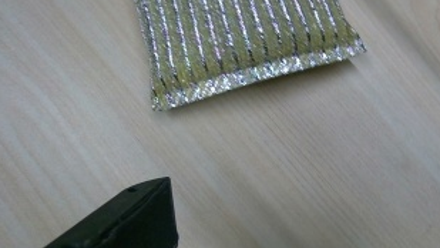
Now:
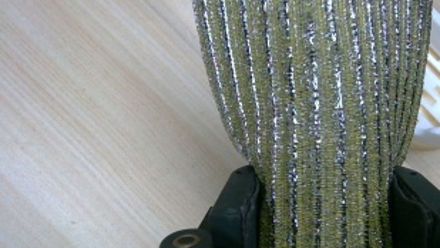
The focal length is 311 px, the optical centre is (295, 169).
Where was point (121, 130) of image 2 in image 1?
out of view
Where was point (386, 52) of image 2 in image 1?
out of view
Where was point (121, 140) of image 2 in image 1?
out of view
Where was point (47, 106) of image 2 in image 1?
out of view
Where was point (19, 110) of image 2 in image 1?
out of view
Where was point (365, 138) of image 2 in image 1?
out of view
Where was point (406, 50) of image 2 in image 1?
out of view
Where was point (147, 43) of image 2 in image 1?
out of view
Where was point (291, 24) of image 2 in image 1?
out of view
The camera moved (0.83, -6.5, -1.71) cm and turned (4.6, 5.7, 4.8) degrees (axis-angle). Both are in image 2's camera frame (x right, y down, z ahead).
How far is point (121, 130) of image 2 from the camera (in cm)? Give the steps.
In image 1: out of view, so can't triangulate
Depth by eye ≈ 16.6 cm
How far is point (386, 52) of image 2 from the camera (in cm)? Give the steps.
In image 1: out of view, so can't triangulate
Depth by eye ≈ 7.2 cm
